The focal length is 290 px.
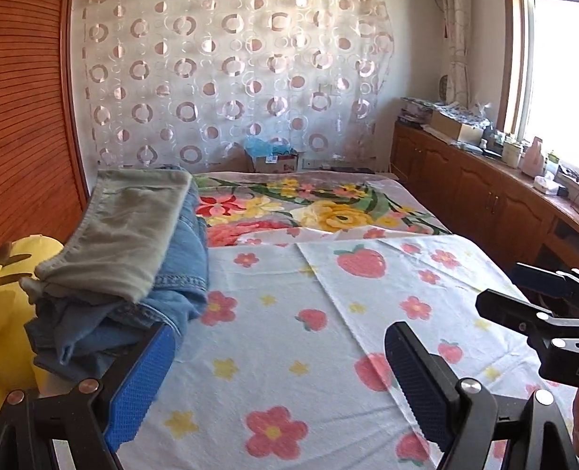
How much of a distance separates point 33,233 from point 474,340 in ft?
3.643

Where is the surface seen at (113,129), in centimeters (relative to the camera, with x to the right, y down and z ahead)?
(-124.0, -77.8, 171.5)

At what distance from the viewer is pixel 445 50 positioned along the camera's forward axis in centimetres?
176.2

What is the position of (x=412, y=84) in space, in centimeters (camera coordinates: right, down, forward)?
(98.7, -121.7, 198.0)

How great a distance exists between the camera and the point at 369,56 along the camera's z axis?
1.804 m

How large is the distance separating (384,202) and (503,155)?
98.5 cm

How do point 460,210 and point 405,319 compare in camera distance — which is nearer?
point 405,319

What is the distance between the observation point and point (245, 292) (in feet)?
1.140

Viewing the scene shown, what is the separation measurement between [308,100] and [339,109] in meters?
0.237

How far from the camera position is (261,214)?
1.111 metres

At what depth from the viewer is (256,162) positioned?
187.3 centimetres

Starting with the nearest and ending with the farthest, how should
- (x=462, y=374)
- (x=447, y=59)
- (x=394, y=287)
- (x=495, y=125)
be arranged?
(x=462, y=374)
(x=394, y=287)
(x=495, y=125)
(x=447, y=59)

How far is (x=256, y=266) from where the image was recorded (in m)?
0.395

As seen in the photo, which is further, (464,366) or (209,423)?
(464,366)

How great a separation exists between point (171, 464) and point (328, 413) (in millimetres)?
141

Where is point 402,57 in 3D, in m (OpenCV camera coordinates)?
(0.883, -1.394, 1.852)

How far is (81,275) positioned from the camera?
18.4cm

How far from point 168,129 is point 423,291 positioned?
1.960 meters

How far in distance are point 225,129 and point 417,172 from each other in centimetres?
140.0

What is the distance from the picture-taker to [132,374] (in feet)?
0.238

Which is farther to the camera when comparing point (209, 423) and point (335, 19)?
point (335, 19)

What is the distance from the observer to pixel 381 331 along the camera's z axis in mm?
299

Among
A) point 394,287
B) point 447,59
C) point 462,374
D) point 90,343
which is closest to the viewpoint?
point 90,343
